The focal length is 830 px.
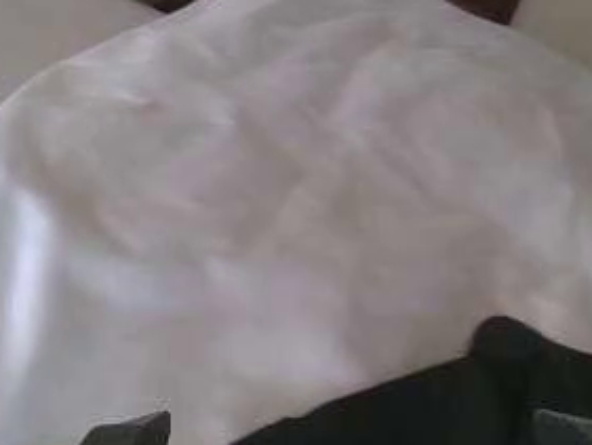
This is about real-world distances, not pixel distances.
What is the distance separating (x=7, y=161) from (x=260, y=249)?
131 millimetres

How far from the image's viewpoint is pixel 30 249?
355 mm

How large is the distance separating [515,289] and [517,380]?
161 millimetres

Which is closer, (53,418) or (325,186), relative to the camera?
(53,418)

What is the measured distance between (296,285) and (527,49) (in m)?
0.992

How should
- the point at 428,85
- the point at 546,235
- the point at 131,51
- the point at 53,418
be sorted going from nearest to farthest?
1. the point at 53,418
2. the point at 546,235
3. the point at 131,51
4. the point at 428,85

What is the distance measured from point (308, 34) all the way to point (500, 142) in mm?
266

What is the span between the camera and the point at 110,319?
0.337m

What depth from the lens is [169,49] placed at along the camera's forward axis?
28.30 inches

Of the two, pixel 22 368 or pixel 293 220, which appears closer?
pixel 22 368

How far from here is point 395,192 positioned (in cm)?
57.4

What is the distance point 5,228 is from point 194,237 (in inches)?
3.47

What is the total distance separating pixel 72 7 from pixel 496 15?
1.891 m

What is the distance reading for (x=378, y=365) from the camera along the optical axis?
1.225 feet

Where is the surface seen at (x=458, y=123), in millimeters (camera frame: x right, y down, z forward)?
(149, -91, 763)

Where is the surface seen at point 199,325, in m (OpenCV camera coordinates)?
(-0.041, 0.044, 0.354)

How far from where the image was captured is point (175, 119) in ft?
1.774

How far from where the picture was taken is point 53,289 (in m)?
0.340

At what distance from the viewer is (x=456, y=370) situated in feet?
1.197

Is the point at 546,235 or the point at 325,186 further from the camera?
the point at 546,235

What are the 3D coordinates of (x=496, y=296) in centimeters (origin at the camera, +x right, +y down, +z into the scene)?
(11.8, 4.3, 48.8)

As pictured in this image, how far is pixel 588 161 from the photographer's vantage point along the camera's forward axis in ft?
2.669

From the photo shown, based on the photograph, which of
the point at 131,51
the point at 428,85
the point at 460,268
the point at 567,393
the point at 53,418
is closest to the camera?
the point at 53,418
